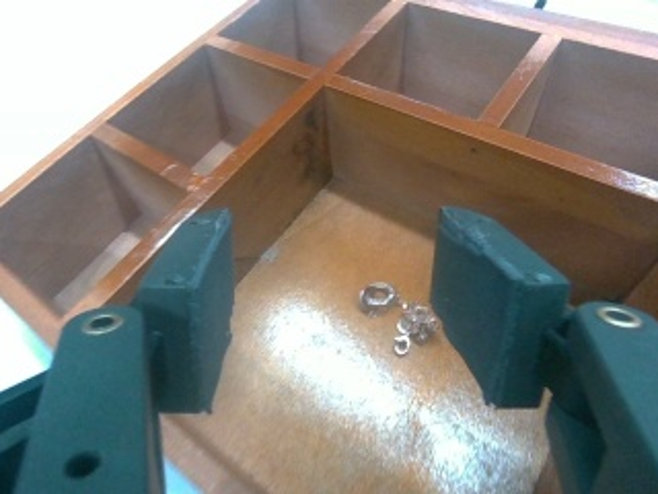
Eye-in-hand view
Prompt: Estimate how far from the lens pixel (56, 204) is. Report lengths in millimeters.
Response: About 162 millimeters.

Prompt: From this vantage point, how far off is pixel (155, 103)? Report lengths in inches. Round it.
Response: Approximately 7 inches.

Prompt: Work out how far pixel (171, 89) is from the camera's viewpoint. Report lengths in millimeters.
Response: Pixel (171, 89) sits about 182 millimeters away.

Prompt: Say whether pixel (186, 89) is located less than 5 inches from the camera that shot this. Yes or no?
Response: no

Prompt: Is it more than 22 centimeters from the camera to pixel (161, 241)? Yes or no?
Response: no

